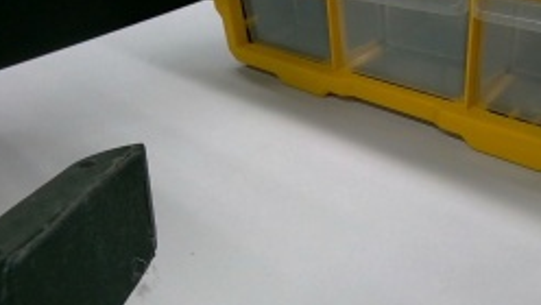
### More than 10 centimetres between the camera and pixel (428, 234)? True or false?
True

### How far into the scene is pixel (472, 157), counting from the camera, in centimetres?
About 30.3 centimetres

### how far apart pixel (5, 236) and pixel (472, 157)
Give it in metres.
About 0.290 metres

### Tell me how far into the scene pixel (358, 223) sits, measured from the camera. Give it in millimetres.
About 271 millimetres

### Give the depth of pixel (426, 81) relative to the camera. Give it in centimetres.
About 33.1 centimetres

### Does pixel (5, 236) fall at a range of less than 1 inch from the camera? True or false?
False

